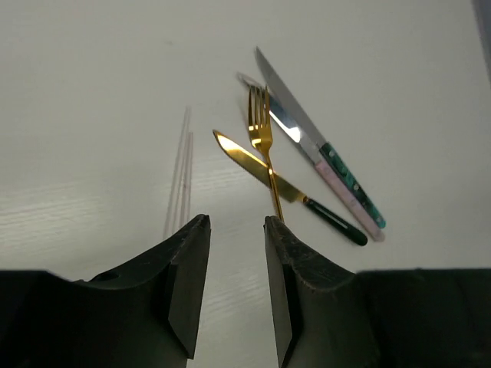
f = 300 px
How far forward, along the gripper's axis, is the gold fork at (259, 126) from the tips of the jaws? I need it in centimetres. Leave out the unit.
15
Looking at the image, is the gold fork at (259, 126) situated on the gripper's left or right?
right
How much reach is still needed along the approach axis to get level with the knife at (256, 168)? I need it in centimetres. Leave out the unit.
11
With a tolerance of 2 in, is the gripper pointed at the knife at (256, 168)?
No.
